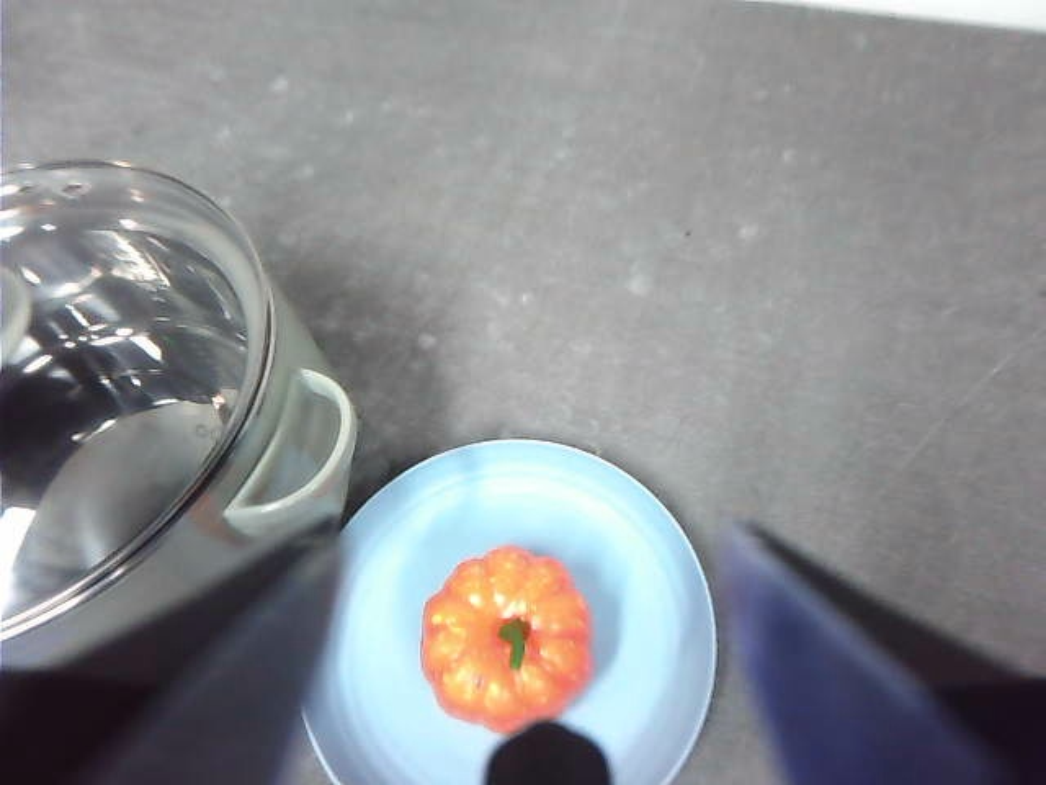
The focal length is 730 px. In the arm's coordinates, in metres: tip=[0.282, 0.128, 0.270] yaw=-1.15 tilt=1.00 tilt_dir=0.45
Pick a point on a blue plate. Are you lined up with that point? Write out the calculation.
Blue plate: at (553, 499)
Where the gripper would land if lowered straight down: (550, 770)
Gap right in the image ~ 0.002 m
Gap up in the image ~ 0.131 m
Image right, in the arm's axes = (cos(yaw), sin(yaw)) = (cos(-1.15), sin(-1.15)) = (0.408, -0.913)
Image up, in the arm's axes = (-sin(yaw), cos(yaw)) = (0.913, 0.408)
Move = gap right * image right + gap up * image up = 0.002 * (0.408, -0.913) + 0.131 * (0.913, 0.408) = (0.120, 0.052) m
Target = tip + move = (0.282, 0.128) + (0.120, 0.052) = (0.402, 0.180) m
Distance to move = sqrt(0.120**2 + 0.052**2) = 0.131 m
Lined up (within 0.02 m)? 0.131 >= 0.02, so no
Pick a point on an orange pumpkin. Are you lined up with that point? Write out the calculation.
Orange pumpkin: at (507, 633)
Where the gripper would land if lowered straight down: (550, 770)
Gap right in the image ~ -0.018 m
Gap up in the image ~ 0.043 m
Image right, in the arm's axes = (cos(yaw), sin(yaw)) = (cos(-1.15), sin(-1.15)) = (0.408, -0.913)
Image up, in the arm's axes = (-sin(yaw), cos(yaw)) = (0.913, 0.408)
Move = gap right * image right + gap up * image up = -0.018 * (0.408, -0.913) + 0.043 * (0.913, 0.408) = (0.032, 0.034) m
Target = tip + move = (0.282, 0.128) + (0.032, 0.034) = (0.314, 0.162) m
Distance to move = sqrt(0.032**2 + 0.034**2) = 0.047 m
Lined up (within 0.02 m)? 0.047 >= 0.02, so no
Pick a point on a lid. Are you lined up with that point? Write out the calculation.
Lid: at (136, 293)
Where the gripper would land if lowered straight down: (550, 770)
Gap right in the image ~ -0.212 m
Gap up in the image ~ 0.205 m
Image right, in the arm's axes = (cos(yaw), sin(yaw)) = (cos(-1.15), sin(-1.15)) = (0.408, -0.913)
Image up, in the arm's axes = (-sin(yaw), cos(yaw)) = (0.913, 0.408)
Move = gap right * image right + gap up * image up = -0.212 * (0.408, -0.913) + 0.205 * (0.913, 0.408) = (0.101, 0.277) m
Target = tip + move = (0.282, 0.128) + (0.101, 0.277) = (0.383, 0.405) m
Distance to move = sqrt(0.101**2 + 0.277**2) = 0.295 m
Lined up (within 0.02 m)? 0.295 >= 0.02, so no
